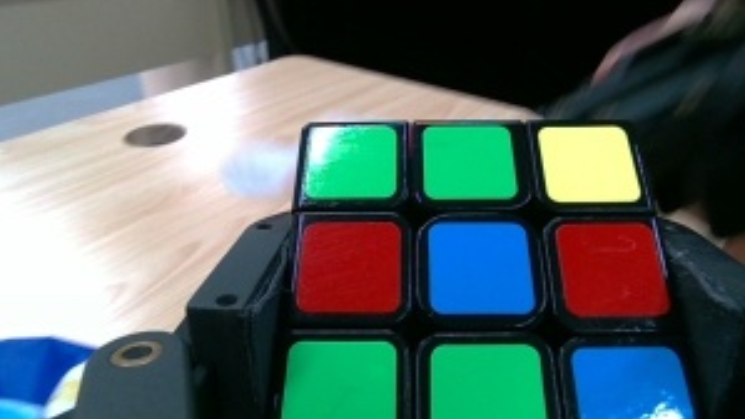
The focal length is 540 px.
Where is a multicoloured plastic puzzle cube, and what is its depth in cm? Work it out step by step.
Location: (477, 300)
Edges: (283, 313), (676, 307)
Apparent size = √((676 - 283)² + (313 - 307)²) = 393 px
Real size ≈ 5.9 cm
Distance = focal length × real size / apparent size = 540 × 5.9 / 393 = 8.1 cm
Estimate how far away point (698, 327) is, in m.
0.077
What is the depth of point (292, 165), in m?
0.413
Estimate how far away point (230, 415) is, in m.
0.074
